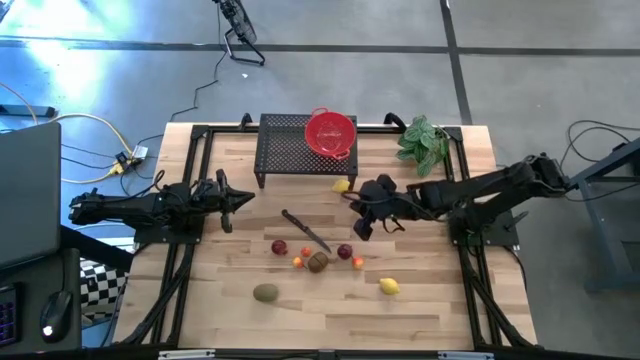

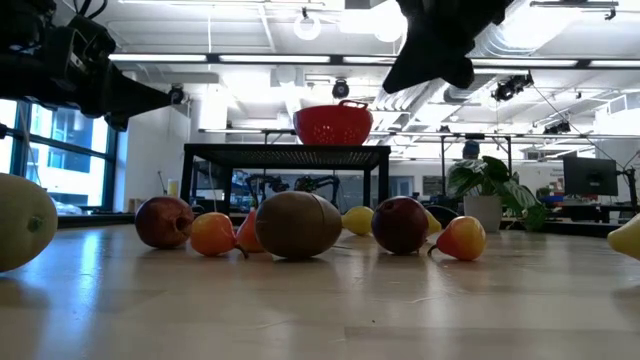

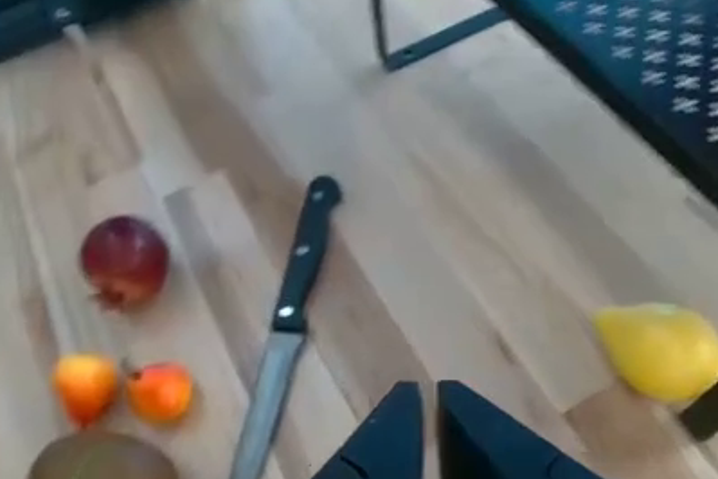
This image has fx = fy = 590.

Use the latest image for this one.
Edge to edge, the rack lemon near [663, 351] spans 47 mm.
